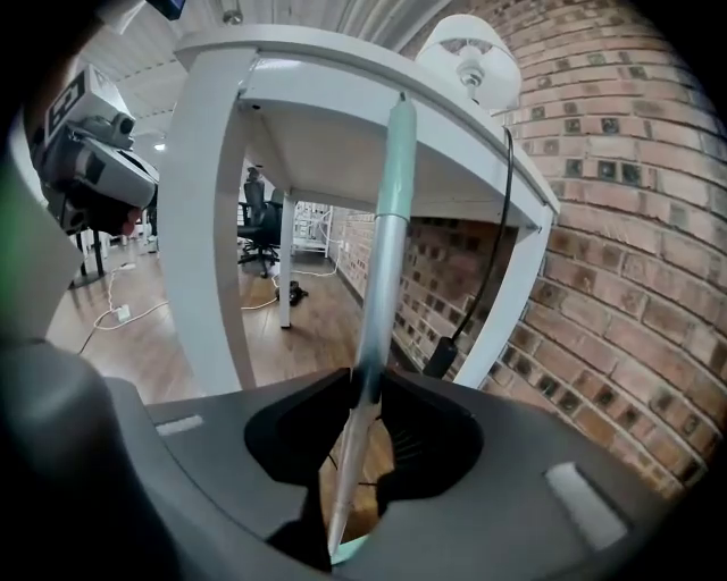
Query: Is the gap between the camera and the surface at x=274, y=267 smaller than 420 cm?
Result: yes
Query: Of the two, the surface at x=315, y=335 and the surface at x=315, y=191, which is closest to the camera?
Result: the surface at x=315, y=191
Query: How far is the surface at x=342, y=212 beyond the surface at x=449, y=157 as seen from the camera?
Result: 190.3 cm
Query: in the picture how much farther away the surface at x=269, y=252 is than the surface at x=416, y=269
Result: 112.2 cm
